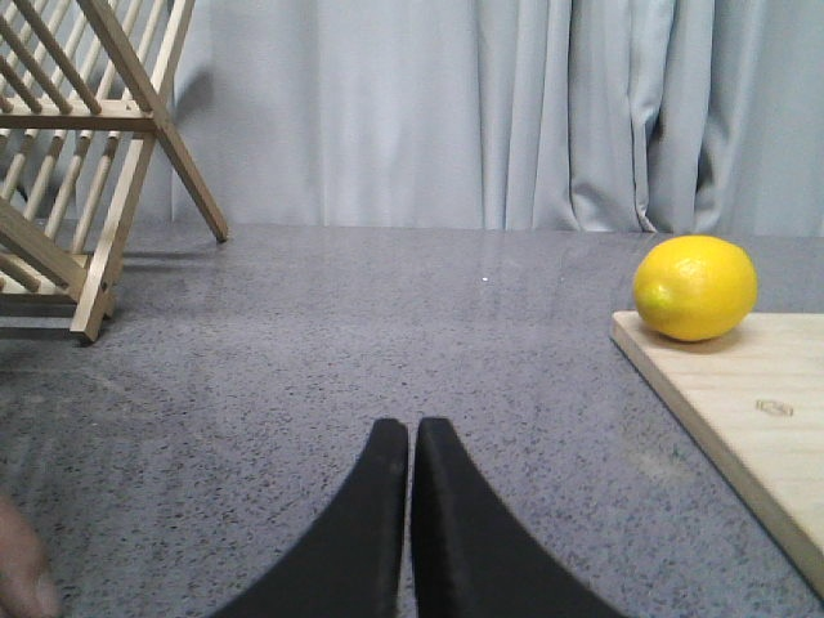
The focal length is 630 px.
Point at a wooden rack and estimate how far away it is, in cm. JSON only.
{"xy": [77, 155], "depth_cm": 50.3}
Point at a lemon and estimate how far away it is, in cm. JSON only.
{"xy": [695, 287], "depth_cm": 37.5}
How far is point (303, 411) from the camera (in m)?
0.346
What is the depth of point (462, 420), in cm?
33.8
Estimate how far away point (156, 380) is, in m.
0.376
